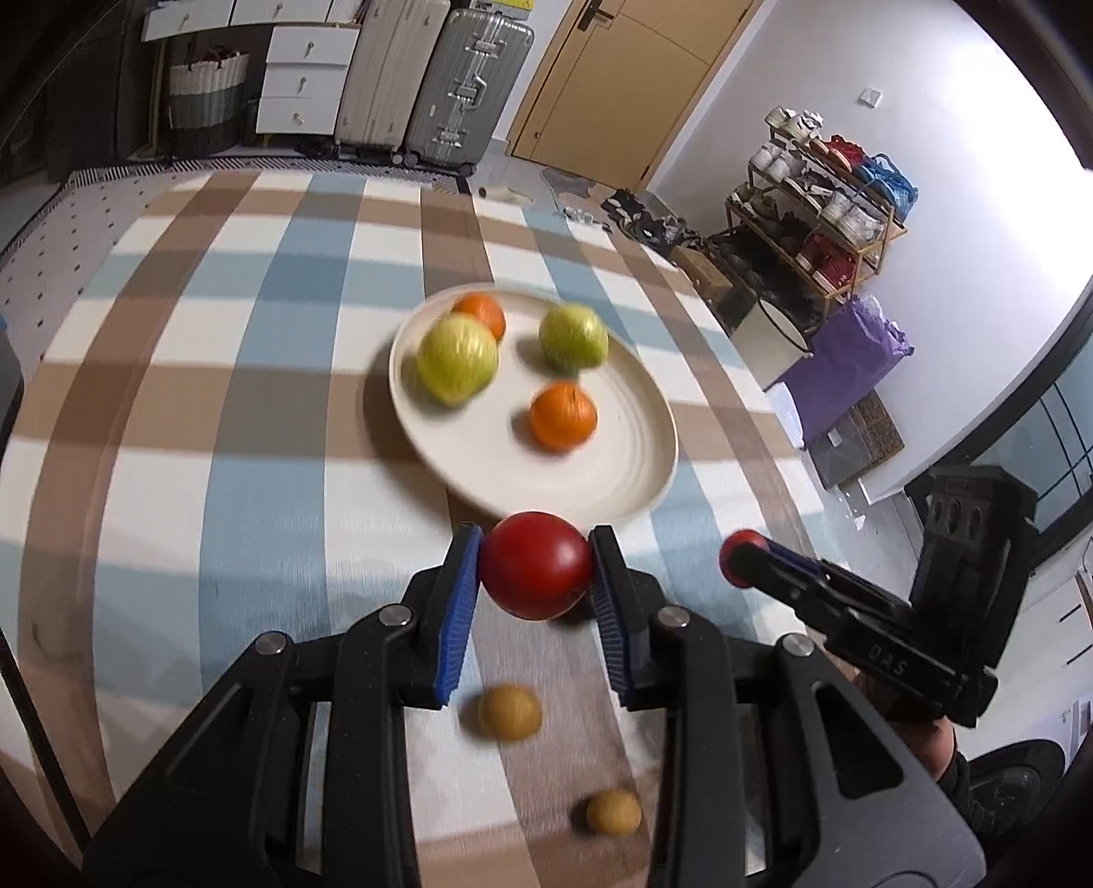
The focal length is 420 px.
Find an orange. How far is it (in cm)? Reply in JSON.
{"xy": [563, 417], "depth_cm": 24.3}
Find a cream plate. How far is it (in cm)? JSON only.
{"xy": [483, 451], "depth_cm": 24.1}
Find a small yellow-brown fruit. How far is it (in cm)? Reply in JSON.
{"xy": [510, 713], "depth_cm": 14.1}
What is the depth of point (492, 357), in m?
0.23
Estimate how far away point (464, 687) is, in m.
0.16
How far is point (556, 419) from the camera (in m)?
0.24
